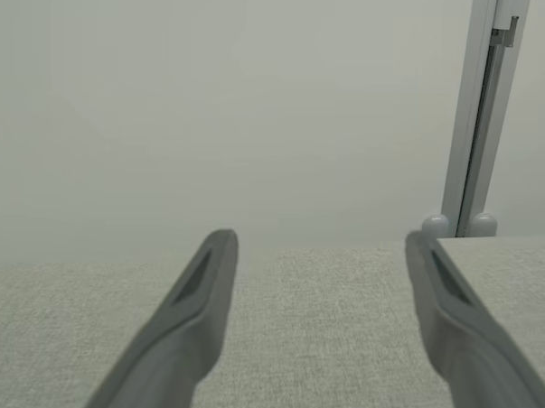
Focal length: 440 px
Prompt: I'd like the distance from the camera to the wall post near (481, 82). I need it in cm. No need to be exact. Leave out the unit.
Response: 53

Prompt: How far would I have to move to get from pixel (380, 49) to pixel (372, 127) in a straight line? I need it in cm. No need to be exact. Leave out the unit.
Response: 9

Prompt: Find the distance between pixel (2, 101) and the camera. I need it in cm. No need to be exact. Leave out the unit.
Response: 55

